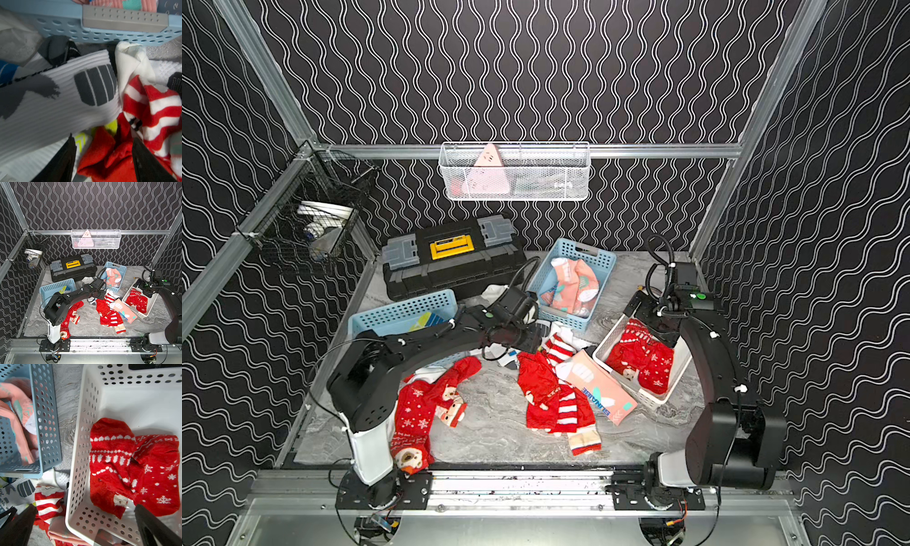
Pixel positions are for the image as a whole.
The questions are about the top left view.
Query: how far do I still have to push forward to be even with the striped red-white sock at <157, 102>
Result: I'd say 3.7 centimetres.
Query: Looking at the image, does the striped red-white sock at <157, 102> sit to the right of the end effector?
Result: yes
